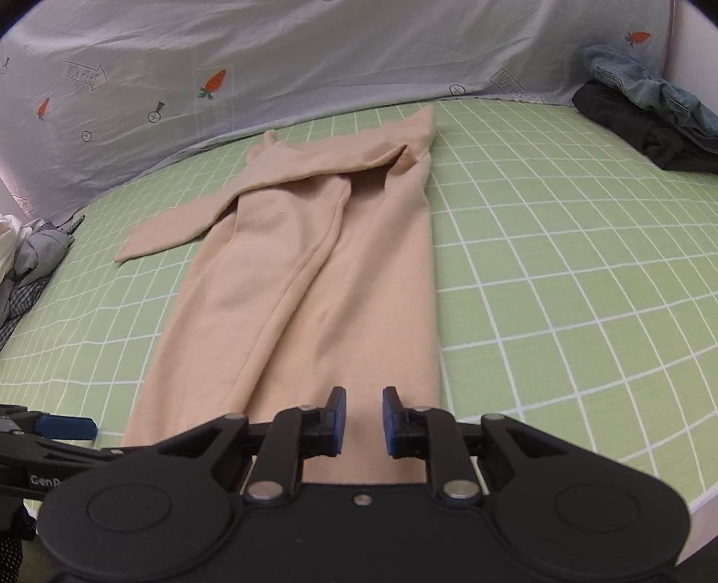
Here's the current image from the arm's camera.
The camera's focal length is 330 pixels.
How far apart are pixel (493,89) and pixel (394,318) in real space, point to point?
21.6 inches

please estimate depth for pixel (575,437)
5.8 inches

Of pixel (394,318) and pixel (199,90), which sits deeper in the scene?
pixel (199,90)

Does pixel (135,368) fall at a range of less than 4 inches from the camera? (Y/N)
N

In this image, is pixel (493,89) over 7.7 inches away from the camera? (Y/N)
Y

